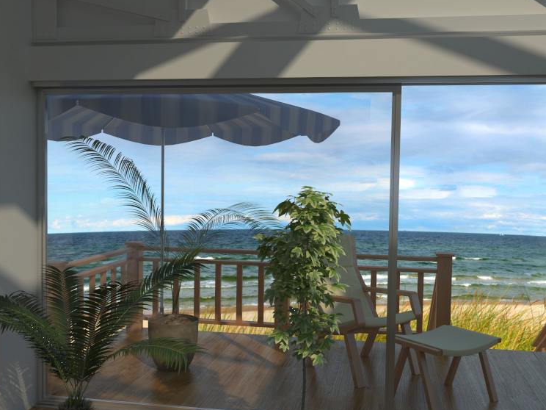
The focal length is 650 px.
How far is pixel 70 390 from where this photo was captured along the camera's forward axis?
4.07 meters

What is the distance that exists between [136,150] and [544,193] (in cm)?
747

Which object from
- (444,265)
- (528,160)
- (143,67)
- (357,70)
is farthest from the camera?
(528,160)

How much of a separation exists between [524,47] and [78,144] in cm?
261

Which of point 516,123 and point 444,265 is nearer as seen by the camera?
point 444,265

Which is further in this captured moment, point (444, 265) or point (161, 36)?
point (444, 265)

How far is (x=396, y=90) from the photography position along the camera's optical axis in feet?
11.8

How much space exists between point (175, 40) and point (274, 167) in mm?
935

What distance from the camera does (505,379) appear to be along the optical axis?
4731 mm

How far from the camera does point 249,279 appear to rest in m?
3.82

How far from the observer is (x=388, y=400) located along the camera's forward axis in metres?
3.68

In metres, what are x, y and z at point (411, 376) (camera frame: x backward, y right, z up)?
(-4.77, 1.02, -1.26)

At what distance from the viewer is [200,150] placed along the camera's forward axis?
12.6 ft

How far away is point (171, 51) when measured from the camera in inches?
147

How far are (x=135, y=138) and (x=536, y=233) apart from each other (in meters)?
7.50

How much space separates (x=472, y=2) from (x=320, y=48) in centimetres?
85

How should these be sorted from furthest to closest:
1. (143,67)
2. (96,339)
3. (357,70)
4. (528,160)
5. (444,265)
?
1. (528,160)
2. (444,265)
3. (143,67)
4. (357,70)
5. (96,339)

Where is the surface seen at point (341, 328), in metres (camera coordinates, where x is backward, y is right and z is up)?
(-3.73, 0.39, -0.71)

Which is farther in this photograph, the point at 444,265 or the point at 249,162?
the point at 444,265

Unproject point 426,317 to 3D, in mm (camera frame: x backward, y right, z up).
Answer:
(-10059, 2382, -1746)

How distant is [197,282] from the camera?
3885mm

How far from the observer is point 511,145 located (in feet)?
31.8

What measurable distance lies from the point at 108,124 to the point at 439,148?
6.95m
